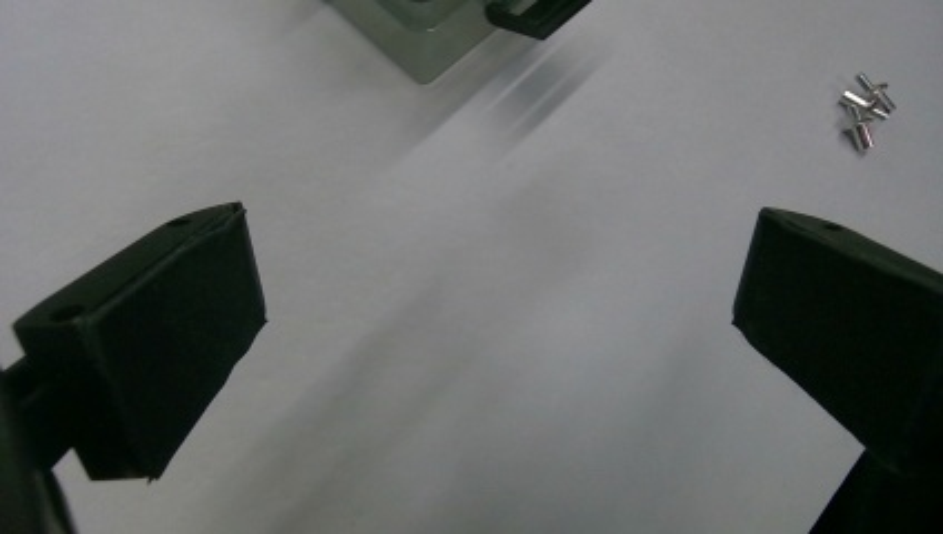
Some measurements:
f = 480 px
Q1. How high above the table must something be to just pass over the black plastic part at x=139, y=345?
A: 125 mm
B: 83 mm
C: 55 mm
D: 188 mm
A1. B: 83 mm

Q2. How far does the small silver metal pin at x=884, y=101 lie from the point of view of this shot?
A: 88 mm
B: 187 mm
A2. B: 187 mm

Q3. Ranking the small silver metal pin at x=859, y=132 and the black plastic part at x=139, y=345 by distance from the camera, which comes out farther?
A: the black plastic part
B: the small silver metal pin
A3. B: the small silver metal pin

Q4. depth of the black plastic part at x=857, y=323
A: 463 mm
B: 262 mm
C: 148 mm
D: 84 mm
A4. D: 84 mm

